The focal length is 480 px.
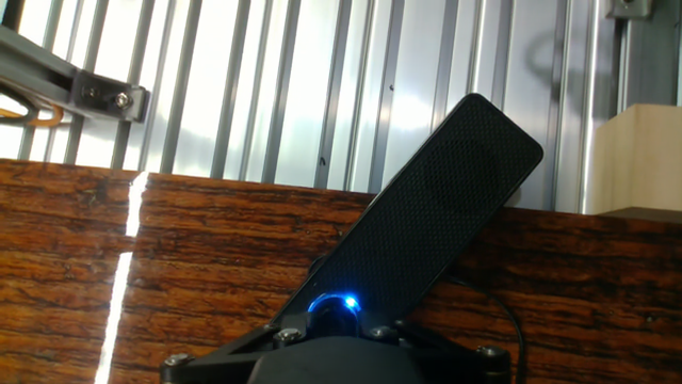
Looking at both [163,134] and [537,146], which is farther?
[163,134]

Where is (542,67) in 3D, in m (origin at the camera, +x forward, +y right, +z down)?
(0.347, 0.143, -0.086)

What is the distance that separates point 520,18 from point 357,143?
15.0 centimetres

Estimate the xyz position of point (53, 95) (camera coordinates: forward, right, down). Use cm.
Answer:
(32.9, -19.8, -6.3)

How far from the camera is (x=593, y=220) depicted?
327 millimetres

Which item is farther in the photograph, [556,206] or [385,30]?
[385,30]

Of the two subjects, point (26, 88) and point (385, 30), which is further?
point (385, 30)

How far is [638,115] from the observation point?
27.9 cm

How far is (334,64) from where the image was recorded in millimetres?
365

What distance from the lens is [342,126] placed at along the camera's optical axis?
0.357 metres

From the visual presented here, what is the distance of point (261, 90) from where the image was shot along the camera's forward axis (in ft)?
1.207

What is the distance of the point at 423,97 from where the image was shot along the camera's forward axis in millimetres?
353

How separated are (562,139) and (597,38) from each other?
0.078m

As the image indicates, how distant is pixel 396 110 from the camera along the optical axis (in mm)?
354

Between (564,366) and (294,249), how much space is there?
0.641ft

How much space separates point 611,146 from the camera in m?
0.308

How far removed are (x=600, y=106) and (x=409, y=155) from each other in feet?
0.447

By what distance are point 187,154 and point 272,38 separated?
0.110 meters

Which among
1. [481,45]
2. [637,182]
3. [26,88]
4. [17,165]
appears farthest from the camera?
[17,165]

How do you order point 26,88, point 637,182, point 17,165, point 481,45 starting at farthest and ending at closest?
point 17,165
point 481,45
point 26,88
point 637,182

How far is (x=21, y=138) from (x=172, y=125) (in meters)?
0.124

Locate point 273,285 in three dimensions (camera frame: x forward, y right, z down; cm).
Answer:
(34.3, -5.1, 7.0)

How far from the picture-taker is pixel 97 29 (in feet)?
1.277
